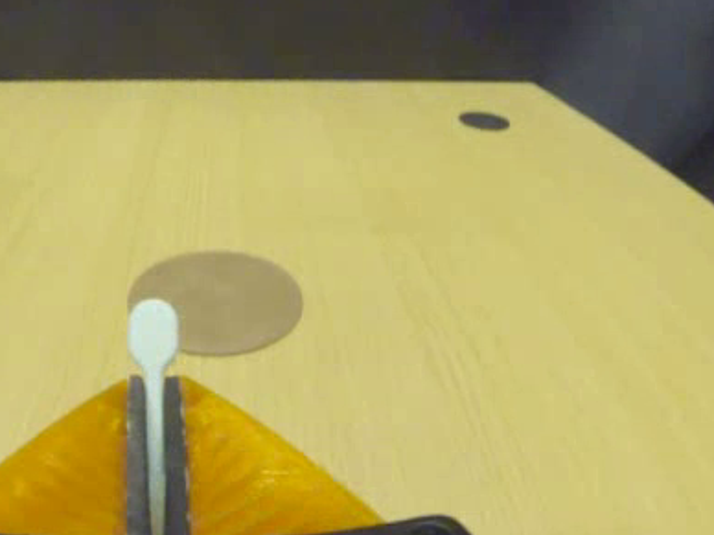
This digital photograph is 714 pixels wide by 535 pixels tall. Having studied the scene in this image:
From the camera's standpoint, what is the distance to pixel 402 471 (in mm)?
250

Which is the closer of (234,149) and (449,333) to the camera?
(449,333)

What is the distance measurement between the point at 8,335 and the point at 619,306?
36.6 cm

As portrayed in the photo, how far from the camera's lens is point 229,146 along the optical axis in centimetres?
52.5

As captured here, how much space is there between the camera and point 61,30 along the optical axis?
60.8 centimetres

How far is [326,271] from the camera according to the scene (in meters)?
0.376

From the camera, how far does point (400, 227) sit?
0.434 metres

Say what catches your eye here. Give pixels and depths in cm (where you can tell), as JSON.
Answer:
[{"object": "round brown coaster", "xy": [227, 302], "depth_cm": 33.4}, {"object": "wooden desktop", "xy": [543, 318], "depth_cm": 35.5}, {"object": "thin white toothbrush", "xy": [151, 353]}]

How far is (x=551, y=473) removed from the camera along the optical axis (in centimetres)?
25.4

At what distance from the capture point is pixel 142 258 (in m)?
0.358

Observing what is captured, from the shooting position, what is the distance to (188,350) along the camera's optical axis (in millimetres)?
295

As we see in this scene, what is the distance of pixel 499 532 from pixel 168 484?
0.173 metres

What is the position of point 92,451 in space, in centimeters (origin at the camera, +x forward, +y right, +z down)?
(11.4, -5.1, 4.7)

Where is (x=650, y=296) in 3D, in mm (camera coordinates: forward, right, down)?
(382, 208, 36)

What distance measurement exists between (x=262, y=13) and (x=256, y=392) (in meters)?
0.550

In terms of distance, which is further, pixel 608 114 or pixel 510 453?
pixel 608 114

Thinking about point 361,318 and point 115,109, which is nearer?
point 361,318

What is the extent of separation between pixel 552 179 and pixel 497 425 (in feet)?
1.064
